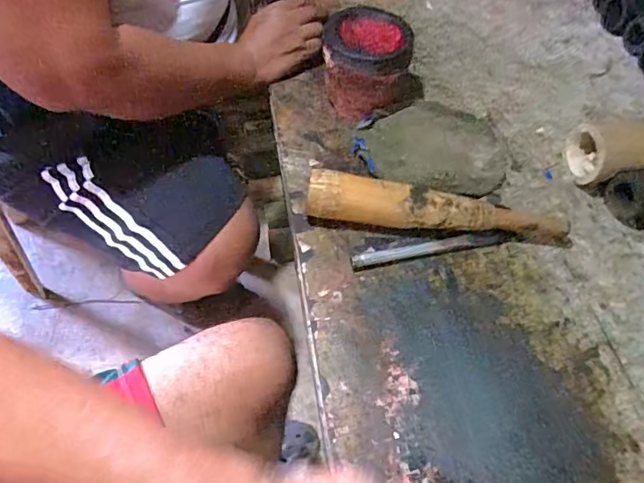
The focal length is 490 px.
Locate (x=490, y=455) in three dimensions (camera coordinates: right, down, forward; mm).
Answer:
(143, 181, 418)

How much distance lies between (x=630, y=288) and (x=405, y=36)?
372 mm

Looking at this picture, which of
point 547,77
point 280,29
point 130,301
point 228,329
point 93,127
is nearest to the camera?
point 228,329

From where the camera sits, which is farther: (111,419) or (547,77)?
(547,77)

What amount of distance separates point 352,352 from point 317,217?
15.8cm

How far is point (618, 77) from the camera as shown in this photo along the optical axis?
0.733 m

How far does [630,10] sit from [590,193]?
396 millimetres

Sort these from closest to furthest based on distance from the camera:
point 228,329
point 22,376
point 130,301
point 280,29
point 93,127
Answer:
point 22,376 < point 228,329 < point 93,127 < point 280,29 < point 130,301

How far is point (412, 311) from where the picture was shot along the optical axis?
0.485 metres

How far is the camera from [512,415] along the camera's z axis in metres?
0.438

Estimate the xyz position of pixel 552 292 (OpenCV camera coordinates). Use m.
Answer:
(0.239, 0.053, 0.511)

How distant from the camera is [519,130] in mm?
647

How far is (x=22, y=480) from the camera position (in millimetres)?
278

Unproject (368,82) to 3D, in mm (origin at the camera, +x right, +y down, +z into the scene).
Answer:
(57, -194, 599)

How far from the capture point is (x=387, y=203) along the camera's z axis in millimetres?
506

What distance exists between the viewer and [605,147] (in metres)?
0.558

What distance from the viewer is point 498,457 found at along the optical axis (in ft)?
1.369

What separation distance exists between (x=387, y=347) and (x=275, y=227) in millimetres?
669

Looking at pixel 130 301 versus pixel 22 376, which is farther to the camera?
pixel 130 301

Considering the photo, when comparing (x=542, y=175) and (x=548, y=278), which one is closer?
(x=548, y=278)

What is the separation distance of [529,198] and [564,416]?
250mm

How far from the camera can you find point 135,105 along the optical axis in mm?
573

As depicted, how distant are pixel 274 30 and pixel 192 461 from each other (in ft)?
1.758
